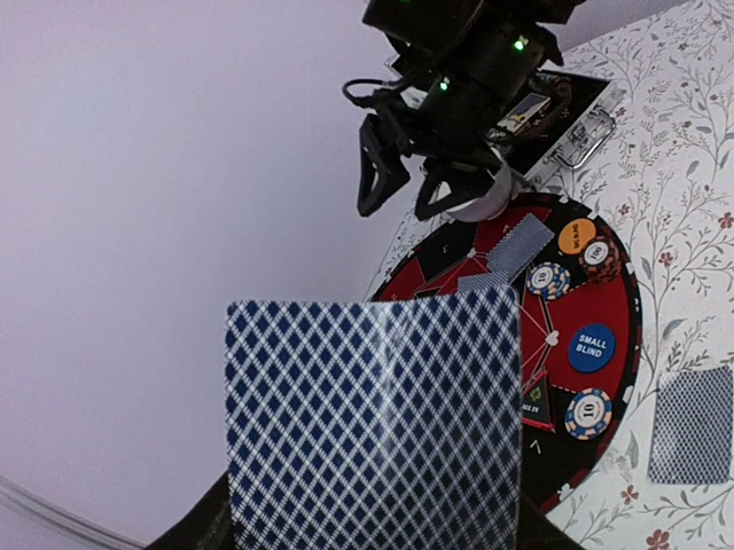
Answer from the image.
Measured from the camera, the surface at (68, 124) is 47.6 cm away.
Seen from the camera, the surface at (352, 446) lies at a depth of 6.3 cm.
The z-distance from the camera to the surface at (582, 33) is 60.8 cm.
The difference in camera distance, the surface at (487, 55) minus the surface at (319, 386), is 16.1 cm.
